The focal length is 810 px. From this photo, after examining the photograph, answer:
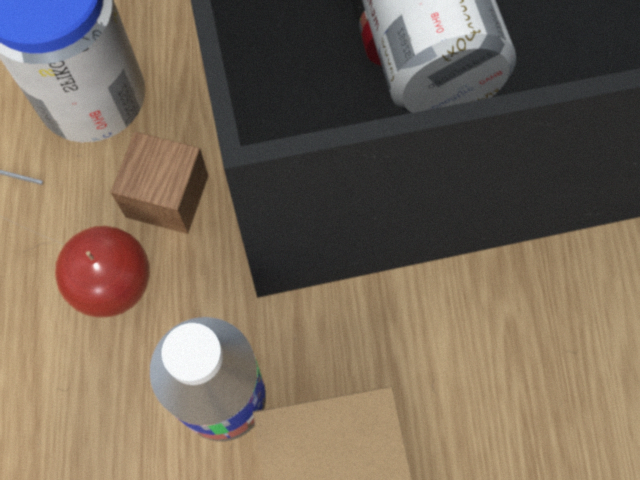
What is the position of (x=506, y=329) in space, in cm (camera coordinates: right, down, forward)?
(13.3, 6.4, 57.5)

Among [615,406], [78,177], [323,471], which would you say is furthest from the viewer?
[78,177]

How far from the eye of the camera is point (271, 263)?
1.697 ft

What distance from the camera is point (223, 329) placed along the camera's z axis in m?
0.46

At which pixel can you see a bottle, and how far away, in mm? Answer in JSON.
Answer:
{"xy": [208, 378], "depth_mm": 422}

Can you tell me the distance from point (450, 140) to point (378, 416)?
7.48 inches

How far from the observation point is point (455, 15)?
477 mm

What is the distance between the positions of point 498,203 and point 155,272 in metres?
0.25

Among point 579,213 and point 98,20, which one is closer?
point 98,20

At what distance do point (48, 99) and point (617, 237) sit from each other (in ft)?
1.38

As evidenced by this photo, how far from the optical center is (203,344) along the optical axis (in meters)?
0.42

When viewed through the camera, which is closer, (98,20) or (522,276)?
(98,20)

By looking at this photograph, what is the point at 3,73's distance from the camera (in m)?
0.65

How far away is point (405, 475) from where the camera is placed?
48.9 cm

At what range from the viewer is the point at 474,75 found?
50.0 cm

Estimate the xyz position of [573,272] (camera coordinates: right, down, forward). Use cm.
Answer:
(18.5, 2.4, 59.0)

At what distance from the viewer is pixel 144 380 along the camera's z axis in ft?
1.84

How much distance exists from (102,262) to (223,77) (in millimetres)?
193
